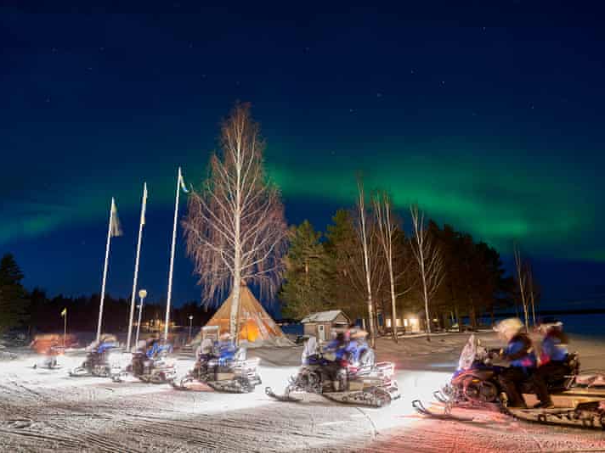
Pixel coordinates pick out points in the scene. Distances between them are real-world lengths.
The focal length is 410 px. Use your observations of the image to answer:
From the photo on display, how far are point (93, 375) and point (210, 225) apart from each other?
308 inches

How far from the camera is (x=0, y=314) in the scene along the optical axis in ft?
165

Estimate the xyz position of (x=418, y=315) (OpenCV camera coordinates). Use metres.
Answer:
(15.19, 11.76, 54.08)

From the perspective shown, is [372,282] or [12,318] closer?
[372,282]

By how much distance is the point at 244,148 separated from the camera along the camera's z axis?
20738 millimetres

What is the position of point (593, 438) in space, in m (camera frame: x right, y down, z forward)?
(4.37, 3.19, 6.18)

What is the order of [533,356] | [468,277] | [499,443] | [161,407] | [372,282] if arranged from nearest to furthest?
[499,443] < [533,356] < [161,407] < [372,282] < [468,277]

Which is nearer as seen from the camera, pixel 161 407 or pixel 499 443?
pixel 499 443

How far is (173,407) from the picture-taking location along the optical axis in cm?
922

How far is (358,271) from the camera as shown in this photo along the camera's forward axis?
29.7 meters

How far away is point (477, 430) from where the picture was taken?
681 cm

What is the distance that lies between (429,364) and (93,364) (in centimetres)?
1337

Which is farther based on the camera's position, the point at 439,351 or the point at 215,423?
the point at 439,351

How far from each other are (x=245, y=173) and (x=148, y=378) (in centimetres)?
1041

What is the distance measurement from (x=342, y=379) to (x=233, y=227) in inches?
441

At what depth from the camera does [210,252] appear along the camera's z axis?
19.4 m

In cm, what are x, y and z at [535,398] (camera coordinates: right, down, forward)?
(407, 300, 718)

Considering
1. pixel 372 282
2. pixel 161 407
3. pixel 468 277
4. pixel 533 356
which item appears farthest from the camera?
pixel 468 277

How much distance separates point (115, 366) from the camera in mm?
16027

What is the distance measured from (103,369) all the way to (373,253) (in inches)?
775

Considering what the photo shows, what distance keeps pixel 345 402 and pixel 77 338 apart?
6695 cm

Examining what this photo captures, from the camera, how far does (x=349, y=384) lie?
10079 mm

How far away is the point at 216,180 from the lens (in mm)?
20392
